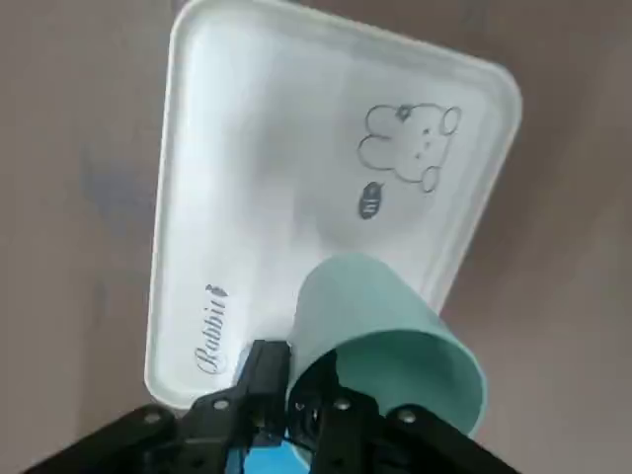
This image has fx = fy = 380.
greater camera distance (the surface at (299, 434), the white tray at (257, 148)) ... the white tray at (257, 148)
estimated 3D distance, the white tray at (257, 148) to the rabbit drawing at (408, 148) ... 101 millimeters
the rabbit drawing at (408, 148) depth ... 259 millimeters
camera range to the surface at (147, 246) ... 266 millimeters
